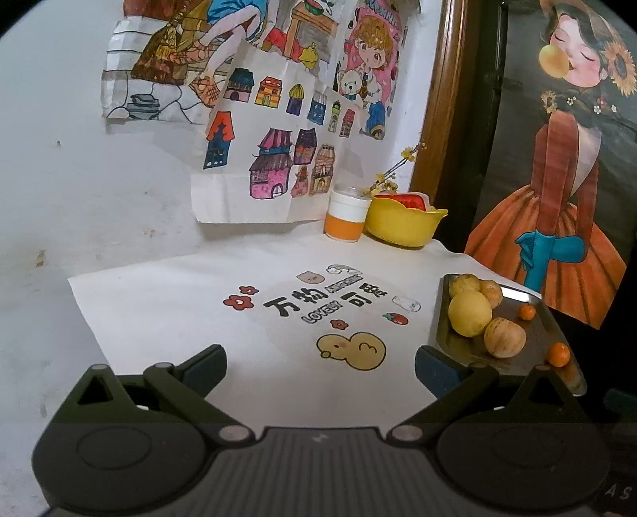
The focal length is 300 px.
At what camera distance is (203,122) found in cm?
31.1

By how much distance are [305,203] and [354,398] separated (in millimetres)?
394

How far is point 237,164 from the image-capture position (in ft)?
1.246

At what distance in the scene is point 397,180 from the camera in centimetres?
77.1

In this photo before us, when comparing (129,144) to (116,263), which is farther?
(116,263)

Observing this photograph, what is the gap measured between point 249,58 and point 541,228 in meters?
0.904

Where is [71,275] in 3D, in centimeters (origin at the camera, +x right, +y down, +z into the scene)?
(-27.9, 0.0, 24.3)

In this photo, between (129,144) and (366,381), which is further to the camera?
(129,144)

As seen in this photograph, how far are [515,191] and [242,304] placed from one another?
34.75 inches

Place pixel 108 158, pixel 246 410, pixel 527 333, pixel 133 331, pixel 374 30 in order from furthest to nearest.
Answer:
pixel 374 30 > pixel 527 333 > pixel 108 158 > pixel 133 331 > pixel 246 410

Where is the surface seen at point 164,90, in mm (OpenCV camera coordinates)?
(-177, -210, 251)

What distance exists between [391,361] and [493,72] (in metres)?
0.997

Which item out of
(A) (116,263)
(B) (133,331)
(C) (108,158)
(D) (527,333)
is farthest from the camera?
(D) (527,333)

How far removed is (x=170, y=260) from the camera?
0.342 metres

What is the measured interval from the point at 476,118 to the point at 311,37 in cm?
66.4

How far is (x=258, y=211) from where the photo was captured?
17.12 inches

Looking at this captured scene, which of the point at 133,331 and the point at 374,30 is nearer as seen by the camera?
the point at 133,331

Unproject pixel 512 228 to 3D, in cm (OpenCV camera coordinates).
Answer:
(61.0, -15.1, 78.7)

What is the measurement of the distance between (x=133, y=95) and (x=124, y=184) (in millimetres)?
102

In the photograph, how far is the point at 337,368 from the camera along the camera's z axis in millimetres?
234

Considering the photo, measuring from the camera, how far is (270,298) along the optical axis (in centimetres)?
31.9

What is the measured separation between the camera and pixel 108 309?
0.727 ft

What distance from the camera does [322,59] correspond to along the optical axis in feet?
1.345
